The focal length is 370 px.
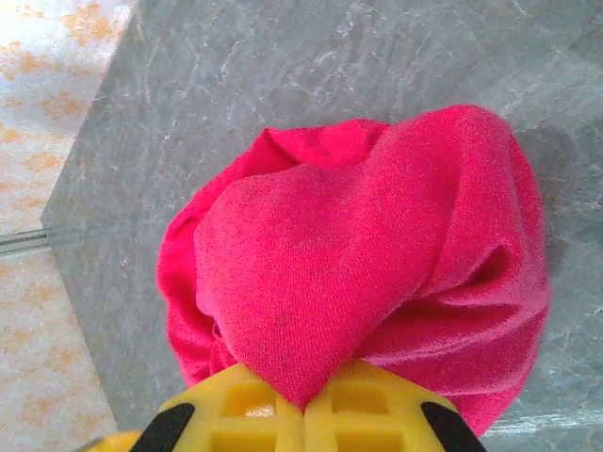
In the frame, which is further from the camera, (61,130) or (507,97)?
(61,130)

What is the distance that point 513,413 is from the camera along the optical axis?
9.21 inches

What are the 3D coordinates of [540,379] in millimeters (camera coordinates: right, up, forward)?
(142, -95, 221)

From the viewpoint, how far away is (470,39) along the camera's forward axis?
21.3 cm

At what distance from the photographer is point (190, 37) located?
14.39 inches

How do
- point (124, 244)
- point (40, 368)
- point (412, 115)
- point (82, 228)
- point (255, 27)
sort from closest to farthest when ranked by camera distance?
point (412, 115) → point (255, 27) → point (124, 244) → point (82, 228) → point (40, 368)

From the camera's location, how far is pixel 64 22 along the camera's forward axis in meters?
0.402

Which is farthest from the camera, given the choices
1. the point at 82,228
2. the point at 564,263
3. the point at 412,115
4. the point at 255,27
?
the point at 82,228

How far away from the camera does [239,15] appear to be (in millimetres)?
320

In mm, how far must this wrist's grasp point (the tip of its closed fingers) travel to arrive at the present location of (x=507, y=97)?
192

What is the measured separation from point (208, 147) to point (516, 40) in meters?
0.280

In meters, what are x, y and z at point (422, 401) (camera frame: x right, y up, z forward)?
(0.021, -0.031, 0.064)

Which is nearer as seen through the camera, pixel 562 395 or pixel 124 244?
pixel 562 395

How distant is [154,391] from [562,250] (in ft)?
1.878

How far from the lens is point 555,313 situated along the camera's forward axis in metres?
0.210

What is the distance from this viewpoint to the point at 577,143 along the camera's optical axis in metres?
0.191

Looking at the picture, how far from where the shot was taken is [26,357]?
0.709m

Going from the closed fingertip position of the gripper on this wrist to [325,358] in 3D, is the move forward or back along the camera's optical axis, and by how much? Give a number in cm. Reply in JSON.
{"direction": "back", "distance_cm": 2.2}

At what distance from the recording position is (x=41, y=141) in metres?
0.553

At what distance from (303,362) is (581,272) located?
198mm

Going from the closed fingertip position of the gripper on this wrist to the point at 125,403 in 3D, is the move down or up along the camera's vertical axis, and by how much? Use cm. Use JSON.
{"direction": "down", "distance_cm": 28.2}

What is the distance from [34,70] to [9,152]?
6.80 inches

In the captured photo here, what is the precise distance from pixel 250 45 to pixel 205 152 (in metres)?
0.116

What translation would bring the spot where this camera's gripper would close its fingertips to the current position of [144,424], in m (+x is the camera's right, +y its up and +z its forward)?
(-0.268, -0.300, 0.513)

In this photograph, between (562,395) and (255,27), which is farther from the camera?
(255,27)

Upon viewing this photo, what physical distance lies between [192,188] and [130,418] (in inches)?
19.08

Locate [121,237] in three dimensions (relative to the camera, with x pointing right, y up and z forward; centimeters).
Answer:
(-27.1, -2.2, 53.8)
